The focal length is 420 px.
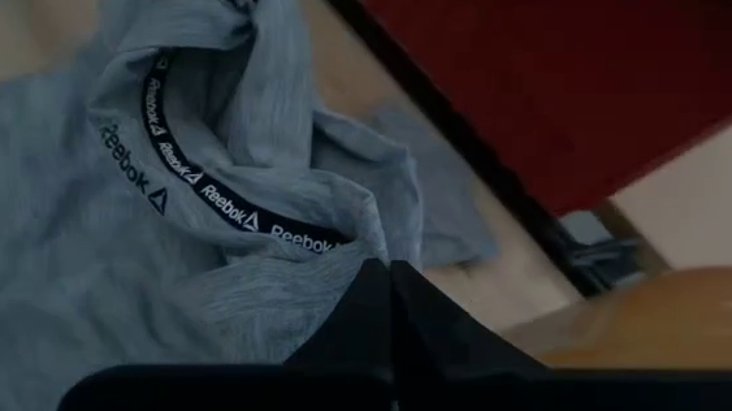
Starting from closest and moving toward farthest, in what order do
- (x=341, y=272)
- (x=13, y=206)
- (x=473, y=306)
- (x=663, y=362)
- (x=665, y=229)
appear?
(x=341, y=272) < (x=663, y=362) < (x=13, y=206) < (x=473, y=306) < (x=665, y=229)

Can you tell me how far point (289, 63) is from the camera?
0.166 m

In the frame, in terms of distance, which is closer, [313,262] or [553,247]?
[313,262]

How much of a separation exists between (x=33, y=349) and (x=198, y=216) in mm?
139

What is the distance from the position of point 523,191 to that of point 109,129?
0.344 m

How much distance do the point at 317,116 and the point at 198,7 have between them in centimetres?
6.1

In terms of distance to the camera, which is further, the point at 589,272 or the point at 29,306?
the point at 589,272

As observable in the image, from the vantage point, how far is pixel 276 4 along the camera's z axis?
0.166 meters

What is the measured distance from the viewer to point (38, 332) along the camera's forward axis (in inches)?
8.14

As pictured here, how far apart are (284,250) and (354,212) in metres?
0.028

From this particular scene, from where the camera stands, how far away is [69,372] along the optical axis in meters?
0.203

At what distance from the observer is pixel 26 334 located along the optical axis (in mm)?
206

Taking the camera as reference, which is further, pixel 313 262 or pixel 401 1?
pixel 401 1

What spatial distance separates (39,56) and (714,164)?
66.7 cm

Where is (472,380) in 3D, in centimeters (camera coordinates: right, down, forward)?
(1.3, 2.1, 5.2)

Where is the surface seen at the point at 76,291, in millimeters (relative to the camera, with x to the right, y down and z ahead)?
(-151, 45, 212)

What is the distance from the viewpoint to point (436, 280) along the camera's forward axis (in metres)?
0.339

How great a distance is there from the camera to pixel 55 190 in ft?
0.759

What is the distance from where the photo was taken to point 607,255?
389mm

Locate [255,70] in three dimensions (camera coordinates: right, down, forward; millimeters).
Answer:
(-43, -52, 160)

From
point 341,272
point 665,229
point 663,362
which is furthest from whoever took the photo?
point 665,229

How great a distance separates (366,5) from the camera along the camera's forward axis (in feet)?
1.412
